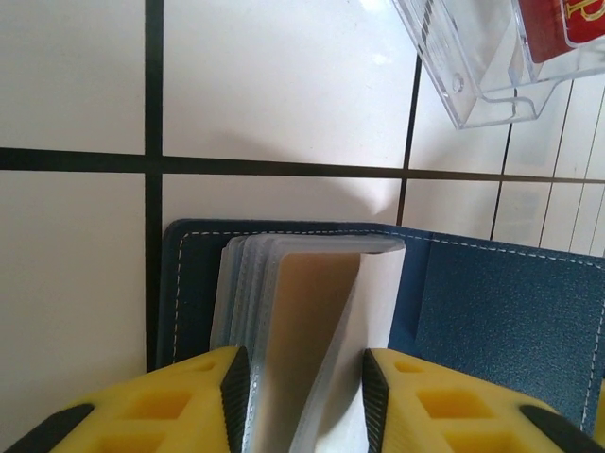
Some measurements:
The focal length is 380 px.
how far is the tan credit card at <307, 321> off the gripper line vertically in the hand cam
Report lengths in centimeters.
up by 1.4 cm
